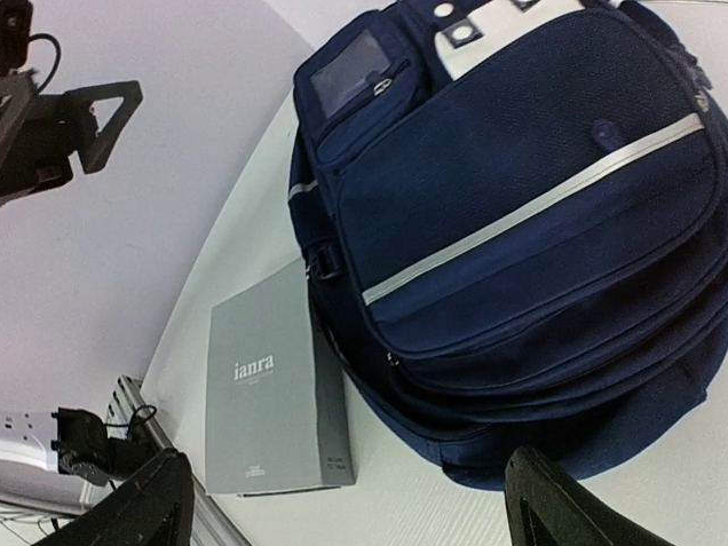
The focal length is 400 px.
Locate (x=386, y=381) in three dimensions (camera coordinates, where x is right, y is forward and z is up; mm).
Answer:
(15, 253, -72)

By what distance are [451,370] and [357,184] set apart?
5.67 inches

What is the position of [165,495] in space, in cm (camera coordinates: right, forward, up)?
(-4.6, 7.4, -5.2)

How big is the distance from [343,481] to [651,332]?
25.1 cm

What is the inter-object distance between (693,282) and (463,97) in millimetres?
172

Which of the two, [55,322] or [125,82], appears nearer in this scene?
[125,82]

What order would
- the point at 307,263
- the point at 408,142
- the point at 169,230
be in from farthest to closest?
the point at 169,230 > the point at 307,263 > the point at 408,142

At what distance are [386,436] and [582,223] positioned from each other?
0.223 m

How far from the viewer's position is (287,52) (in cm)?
71.0

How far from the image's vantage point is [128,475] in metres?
0.413

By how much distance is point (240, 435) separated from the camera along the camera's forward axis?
341 mm

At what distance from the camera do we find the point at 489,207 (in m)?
0.208

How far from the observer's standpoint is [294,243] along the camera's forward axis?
18.97 inches

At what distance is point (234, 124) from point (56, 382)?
0.558m

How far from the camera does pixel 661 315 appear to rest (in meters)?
0.150

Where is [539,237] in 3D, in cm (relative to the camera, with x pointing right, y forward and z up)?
(8.9, 18.6, 1.8)

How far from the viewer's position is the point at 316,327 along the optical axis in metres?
0.351

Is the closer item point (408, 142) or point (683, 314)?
point (683, 314)

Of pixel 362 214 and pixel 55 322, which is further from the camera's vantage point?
pixel 55 322

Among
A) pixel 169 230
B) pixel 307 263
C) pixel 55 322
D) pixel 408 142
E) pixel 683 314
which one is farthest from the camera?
pixel 169 230

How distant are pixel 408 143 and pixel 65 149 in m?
0.252

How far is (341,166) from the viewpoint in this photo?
0.296 meters

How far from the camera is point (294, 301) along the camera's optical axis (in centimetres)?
37.4
